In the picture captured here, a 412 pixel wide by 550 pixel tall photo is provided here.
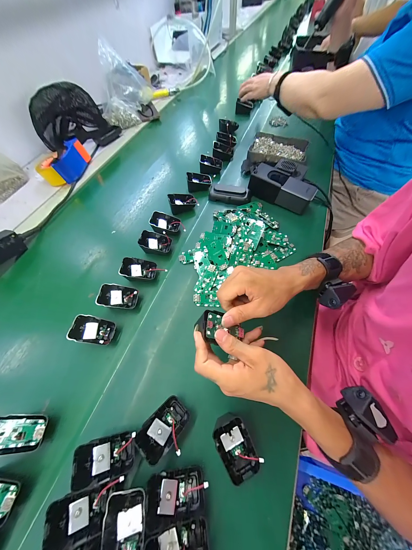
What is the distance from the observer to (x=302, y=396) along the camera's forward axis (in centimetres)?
20.4

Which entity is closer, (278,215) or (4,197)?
(278,215)

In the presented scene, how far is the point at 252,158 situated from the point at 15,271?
68.6 cm

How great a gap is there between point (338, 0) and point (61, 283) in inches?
44.99

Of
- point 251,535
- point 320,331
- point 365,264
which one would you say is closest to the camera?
point 251,535

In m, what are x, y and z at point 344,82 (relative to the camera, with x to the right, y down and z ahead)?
(0.370, -0.512, 0.492)

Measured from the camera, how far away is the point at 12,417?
0.875 feet

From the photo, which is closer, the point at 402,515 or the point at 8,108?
the point at 402,515

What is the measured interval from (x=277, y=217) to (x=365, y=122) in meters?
0.39

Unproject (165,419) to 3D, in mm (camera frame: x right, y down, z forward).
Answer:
(-58, 209, 266)

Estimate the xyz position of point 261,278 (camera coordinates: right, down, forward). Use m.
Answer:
(0.076, 0.005, 0.255)

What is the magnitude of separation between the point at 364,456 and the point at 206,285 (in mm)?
297

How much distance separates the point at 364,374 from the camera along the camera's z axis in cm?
30.2

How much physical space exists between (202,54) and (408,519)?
1656mm

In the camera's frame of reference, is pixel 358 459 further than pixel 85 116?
No

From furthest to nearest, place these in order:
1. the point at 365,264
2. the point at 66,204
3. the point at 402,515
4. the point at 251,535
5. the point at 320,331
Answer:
the point at 66,204
the point at 320,331
the point at 365,264
the point at 251,535
the point at 402,515

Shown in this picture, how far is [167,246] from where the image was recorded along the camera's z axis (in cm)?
42.2

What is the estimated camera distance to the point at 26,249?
45.9cm

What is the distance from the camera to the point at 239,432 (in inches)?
9.92

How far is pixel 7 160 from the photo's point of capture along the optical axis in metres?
0.56

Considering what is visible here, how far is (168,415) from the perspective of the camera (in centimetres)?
26.9

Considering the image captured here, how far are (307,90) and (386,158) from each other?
0.31m

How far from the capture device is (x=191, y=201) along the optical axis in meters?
0.49
